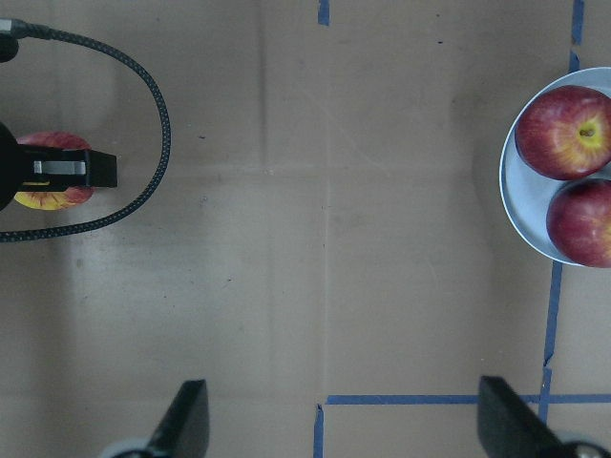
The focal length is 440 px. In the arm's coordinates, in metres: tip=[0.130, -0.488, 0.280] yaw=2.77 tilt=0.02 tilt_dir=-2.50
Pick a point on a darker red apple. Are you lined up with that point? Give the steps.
Darker red apple: at (579, 209)
Spot straight below the gripper: (318, 264)
Offset right in the image ≈ 0.225 m
Offset up in the image ≈ 0.052 m
Image right, in the arm's axes = (cos(yaw), sin(yaw)) = (cos(2.77), sin(2.77)) = (-0.932, 0.363)
Image up, in the arm's axes = (-sin(yaw), cos(yaw)) = (-0.363, -0.932)
Move = offset right × image right + offset up × image up = 0.225 × (-0.932, 0.363) + 0.052 × (-0.363, -0.932) = (-0.229, 0.033) m
Target = tip + move = (0.130, -0.488) + (-0.229, 0.033) = (-0.099, -0.455) m
Distance to move = √((-0.229)² + 0.033²) = 0.231 m
Lined up (within 0.02 m)? 0.231 ≥ 0.02, so no
